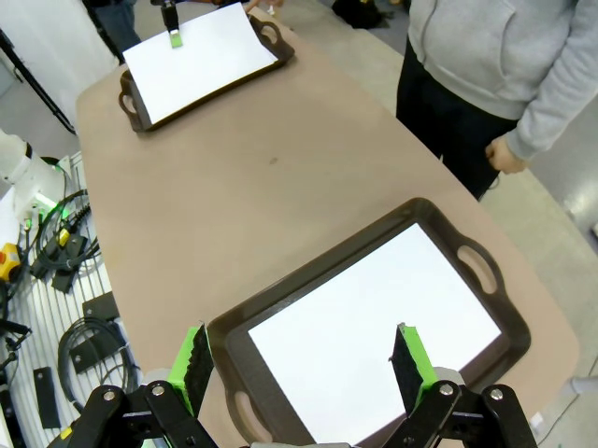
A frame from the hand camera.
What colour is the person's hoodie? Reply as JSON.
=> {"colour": "grey"}
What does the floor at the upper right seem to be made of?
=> The floor looks like smooth concrete or tile.
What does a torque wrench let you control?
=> How tightly a fastener is turned
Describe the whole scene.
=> A tan table holds two dark brown trays with handles, each lined with a white sheet. A person stands beside the table, and cables and equipment sit on a surface to the left. Black gripper fingers with green parts reach in at the bottom.
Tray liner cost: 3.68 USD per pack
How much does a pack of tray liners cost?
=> A pack of tray liners costs 3.68 USD.
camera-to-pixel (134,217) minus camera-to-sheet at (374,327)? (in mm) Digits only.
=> 128
